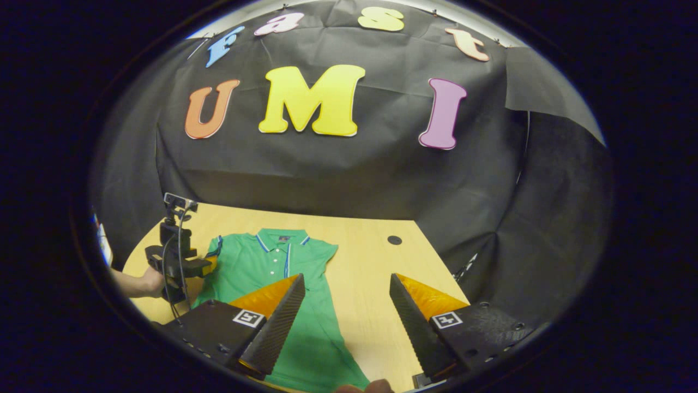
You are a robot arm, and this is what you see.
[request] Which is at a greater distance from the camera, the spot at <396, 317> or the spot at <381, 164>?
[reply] the spot at <381, 164>
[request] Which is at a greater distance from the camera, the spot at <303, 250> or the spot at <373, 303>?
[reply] the spot at <303, 250>
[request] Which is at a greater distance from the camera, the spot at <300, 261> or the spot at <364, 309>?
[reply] the spot at <300, 261>
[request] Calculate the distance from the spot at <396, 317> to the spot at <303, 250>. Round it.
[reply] approx. 33 cm
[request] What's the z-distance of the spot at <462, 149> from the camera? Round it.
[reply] approx. 51 cm
